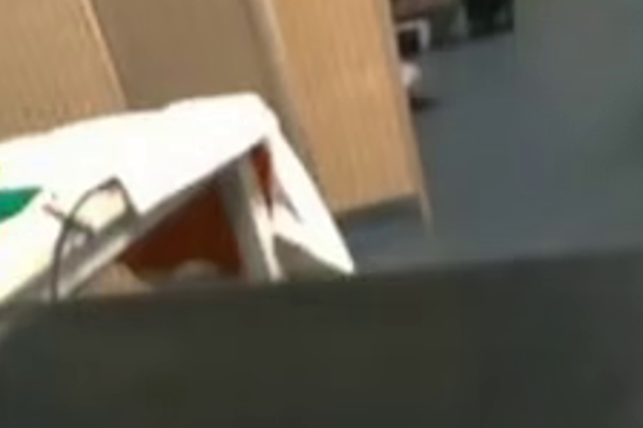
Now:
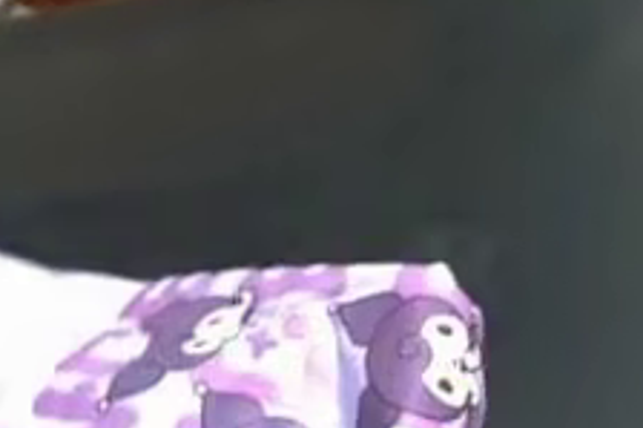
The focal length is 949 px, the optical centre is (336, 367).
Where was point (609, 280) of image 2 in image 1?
out of view
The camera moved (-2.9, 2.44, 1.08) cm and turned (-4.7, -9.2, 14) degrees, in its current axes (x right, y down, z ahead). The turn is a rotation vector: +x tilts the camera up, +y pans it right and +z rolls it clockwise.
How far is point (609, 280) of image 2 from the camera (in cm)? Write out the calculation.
Same point in image 1: out of view, so can't triangulate
Depth by eye ~ 29.1 cm
